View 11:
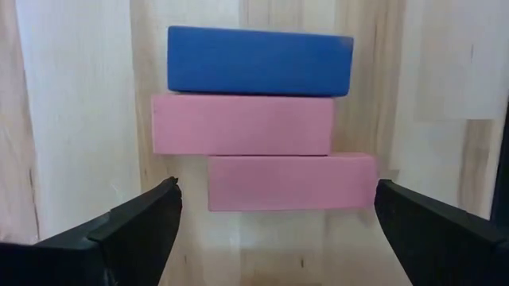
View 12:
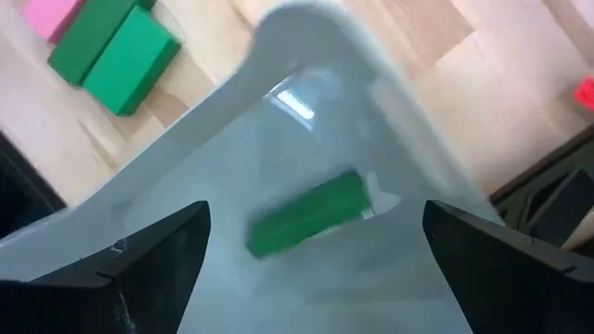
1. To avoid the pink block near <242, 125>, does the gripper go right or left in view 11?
Right
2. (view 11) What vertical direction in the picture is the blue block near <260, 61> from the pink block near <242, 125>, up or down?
Up
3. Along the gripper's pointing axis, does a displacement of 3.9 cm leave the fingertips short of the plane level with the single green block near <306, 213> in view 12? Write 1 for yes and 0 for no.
1
